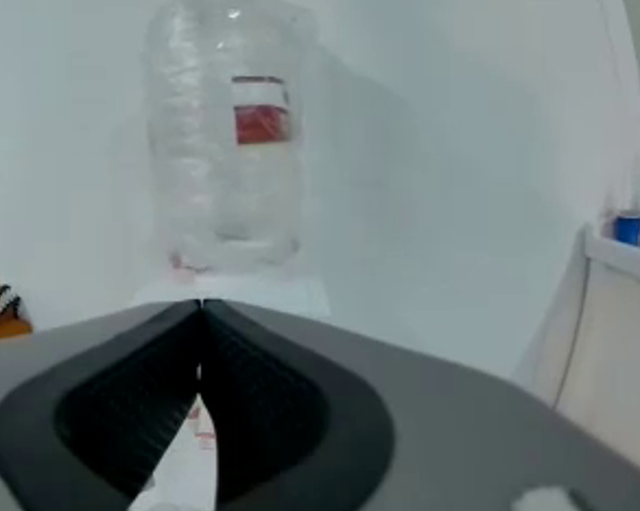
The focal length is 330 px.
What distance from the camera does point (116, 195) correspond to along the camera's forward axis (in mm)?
748

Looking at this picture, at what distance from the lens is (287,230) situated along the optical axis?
57.5cm

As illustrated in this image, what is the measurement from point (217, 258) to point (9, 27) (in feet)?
3.46

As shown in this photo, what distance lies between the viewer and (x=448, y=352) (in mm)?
896

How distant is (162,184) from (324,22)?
1.739ft

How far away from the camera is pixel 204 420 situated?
1.888ft

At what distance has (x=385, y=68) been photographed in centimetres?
68.9

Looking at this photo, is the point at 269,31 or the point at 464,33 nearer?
the point at 269,31

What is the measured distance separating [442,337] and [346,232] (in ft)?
1.20

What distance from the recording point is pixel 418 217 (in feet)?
2.60

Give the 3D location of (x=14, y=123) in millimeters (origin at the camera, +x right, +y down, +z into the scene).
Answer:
(-921, -350, 668)

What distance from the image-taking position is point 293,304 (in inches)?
19.99

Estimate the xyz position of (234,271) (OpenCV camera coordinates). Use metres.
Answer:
(-0.136, 0.030, 0.545)

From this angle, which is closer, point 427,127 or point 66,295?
point 427,127

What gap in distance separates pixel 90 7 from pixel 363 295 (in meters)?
1.07

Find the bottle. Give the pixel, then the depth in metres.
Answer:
(234, 129), 0.443 metres

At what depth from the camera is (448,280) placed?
0.84 meters

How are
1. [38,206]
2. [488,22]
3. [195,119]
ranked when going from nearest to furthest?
1. [195,119]
2. [488,22]
3. [38,206]
